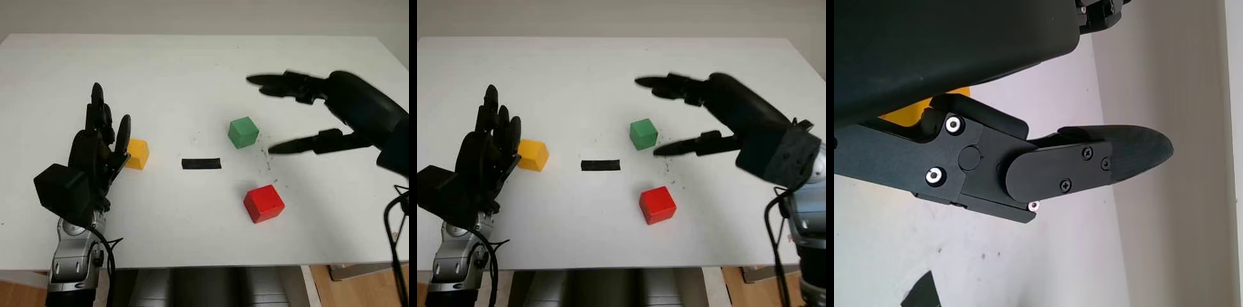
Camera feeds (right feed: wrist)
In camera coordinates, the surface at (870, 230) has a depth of 7.6 inches.
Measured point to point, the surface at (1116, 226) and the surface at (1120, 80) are 10.7 inches apart.
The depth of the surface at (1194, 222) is 24.6 inches.
